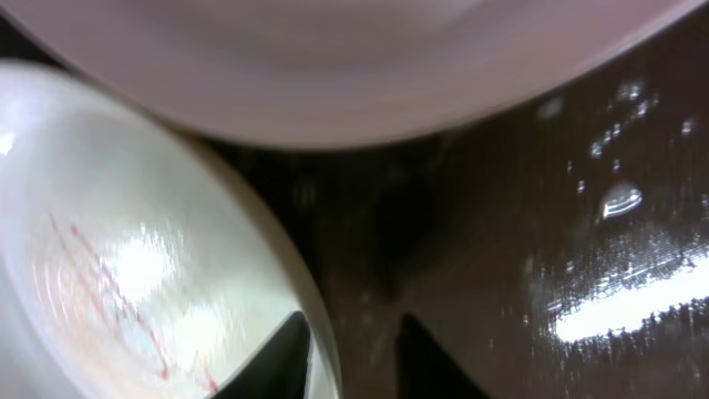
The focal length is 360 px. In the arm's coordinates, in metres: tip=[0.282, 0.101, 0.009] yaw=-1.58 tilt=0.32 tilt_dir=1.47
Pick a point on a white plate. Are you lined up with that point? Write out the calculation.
White plate: pixel (321, 73)
Going straight down, the gripper lands at: (367, 293)
Error right in the picture ≈ -0.013 m
Error up in the picture ≈ 0.063 m
Picture right, in the arm's axes = (cos(yaw), sin(yaw)) = (cos(-1.58), sin(-1.58)) = (-0.009, -1.000)
Picture up, in the arm's axes = (-sin(yaw), cos(yaw)) = (1.000, -0.009)
Move = error right × picture right + error up × picture up = -0.013 × (-0.009, -1.000) + 0.063 × (1.000, -0.009) = (0.063, 0.012) m
Target = tip + move = (0.282, 0.101) + (0.063, 0.012) = (0.345, 0.113) m
Distance to move = √(0.063² + 0.012²) = 0.064 m
Lined up (within 0.02 m)? 0.064 ≥ 0.02, so no
